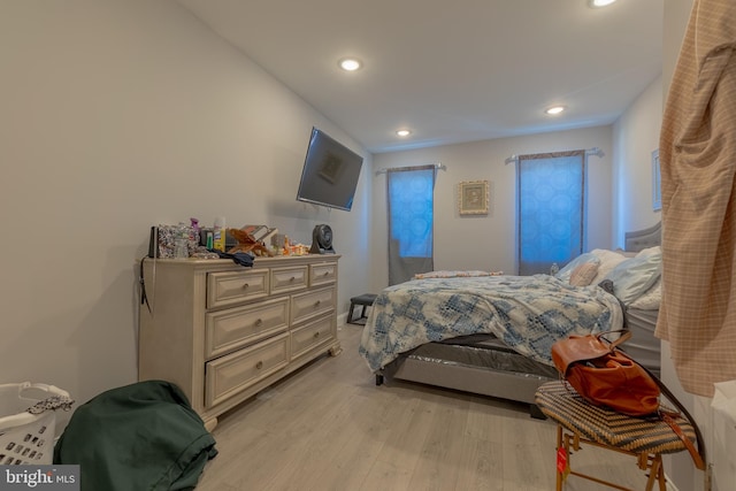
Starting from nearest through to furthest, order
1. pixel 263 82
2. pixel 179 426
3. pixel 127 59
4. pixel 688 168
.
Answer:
pixel 688 168, pixel 179 426, pixel 127 59, pixel 263 82

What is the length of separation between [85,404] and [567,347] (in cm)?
217

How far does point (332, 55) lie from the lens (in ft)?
7.91

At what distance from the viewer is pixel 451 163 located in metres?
4.49

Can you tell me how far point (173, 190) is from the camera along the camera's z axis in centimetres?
191

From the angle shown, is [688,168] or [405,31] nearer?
[688,168]

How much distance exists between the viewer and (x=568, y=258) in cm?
382

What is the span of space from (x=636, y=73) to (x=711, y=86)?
2513 millimetres

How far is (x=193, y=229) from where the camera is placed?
1.84 meters

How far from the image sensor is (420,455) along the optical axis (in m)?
1.53

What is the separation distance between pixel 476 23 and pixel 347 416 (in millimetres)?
2665

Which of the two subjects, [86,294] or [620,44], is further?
[620,44]

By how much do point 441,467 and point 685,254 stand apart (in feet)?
4.28

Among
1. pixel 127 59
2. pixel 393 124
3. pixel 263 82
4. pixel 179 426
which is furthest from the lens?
pixel 393 124

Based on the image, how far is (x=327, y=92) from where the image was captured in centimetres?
301

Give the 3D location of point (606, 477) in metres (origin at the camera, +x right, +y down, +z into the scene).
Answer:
(1.09, 1.06, 1.40)

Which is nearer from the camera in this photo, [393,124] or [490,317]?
[490,317]

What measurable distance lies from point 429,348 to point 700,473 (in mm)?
1295

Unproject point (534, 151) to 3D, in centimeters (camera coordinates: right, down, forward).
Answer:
(218, -124, 403)

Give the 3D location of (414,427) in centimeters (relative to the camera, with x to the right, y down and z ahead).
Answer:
(27, 105, 177)

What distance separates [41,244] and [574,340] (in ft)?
7.72

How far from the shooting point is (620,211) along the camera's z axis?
138 inches

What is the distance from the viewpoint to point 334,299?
9.35 feet
